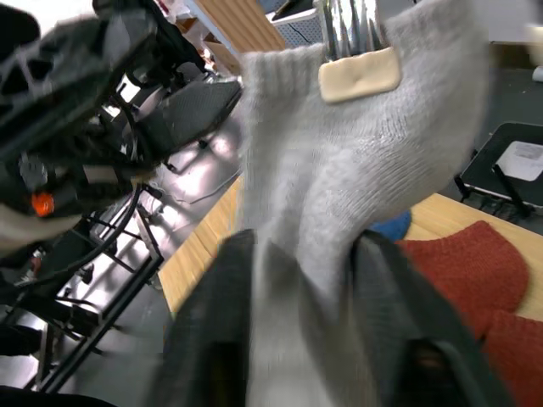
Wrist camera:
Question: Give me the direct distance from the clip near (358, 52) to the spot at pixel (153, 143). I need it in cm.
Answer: The distance is about 12.2 cm.

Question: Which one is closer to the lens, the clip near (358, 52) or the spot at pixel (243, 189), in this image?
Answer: Looks like the clip near (358, 52).

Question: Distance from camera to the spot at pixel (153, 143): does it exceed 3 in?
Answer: Yes

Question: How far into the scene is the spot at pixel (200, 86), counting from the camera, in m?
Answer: Close to 0.157 m.

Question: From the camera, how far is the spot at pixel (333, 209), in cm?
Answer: Estimated at 9.0 cm.

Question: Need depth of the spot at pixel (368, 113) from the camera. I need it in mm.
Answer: 90 mm, roughly.

